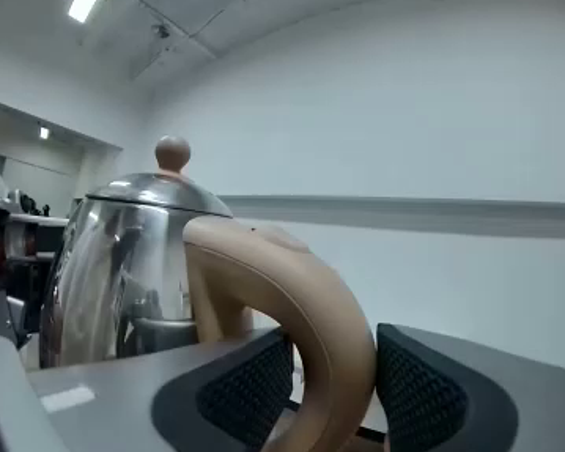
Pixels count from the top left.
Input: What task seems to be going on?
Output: gripping a kettle by its handle
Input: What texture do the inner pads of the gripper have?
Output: a bumpy grid texture
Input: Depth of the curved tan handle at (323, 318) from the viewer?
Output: I'd say 0.09 m.
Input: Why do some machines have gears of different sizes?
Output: Different-sized gears change the speed and turning force passed between shafts.
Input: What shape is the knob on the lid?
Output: round, like a ball
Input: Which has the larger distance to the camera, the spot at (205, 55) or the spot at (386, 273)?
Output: Probably the spot at (205, 55).
